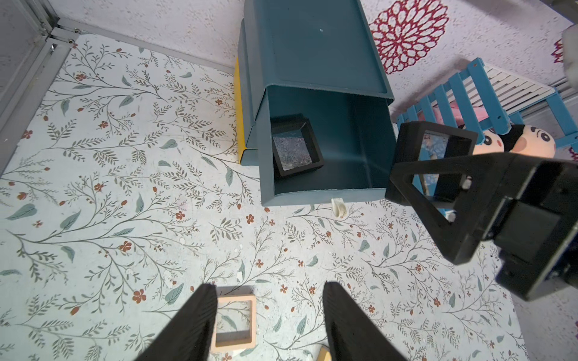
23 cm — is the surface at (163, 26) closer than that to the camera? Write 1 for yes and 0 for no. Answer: 0
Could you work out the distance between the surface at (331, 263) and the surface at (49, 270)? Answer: approx 45.5 cm
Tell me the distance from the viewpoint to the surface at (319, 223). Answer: 43.0 cm from the camera.
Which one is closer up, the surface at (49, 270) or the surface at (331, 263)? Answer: The surface at (49, 270), by the look of it.
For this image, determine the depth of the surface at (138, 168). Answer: I'd estimate 36.4 cm.
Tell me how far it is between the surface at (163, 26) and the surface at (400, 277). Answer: Roughly 73.2 cm.
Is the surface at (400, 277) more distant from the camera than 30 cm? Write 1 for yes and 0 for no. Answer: 1
